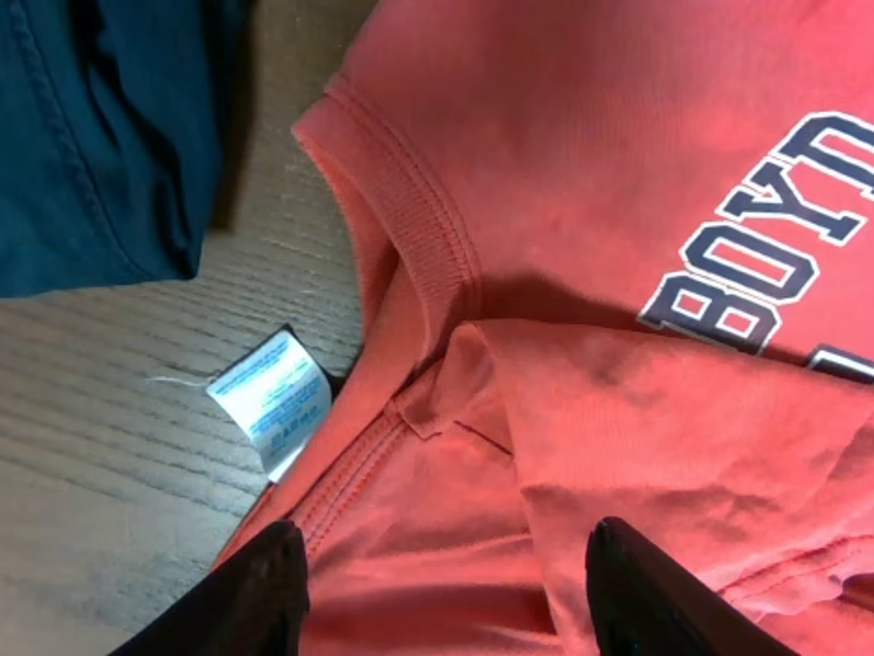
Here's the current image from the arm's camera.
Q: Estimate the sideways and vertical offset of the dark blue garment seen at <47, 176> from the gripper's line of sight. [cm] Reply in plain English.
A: You'd go 9.2 centimeters left and 4.4 centimeters up.
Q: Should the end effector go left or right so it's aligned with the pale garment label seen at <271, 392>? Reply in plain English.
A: My answer: left.
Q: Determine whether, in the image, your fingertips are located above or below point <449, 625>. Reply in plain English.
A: In the image, the fingertips are above point <449, 625>.
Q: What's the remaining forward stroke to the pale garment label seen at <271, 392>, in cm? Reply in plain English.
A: 9.4 centimeters or so.
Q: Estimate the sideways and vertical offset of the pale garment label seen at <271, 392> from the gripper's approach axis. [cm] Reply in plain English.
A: Go 5.6 centimeters left and 2.8 centimeters down.
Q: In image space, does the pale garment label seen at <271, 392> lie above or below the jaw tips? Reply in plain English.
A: The pale garment label seen at <271, 392> appears above the jaw tips in the photo.
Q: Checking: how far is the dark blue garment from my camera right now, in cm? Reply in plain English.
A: I'd say 13.9 centimeters.
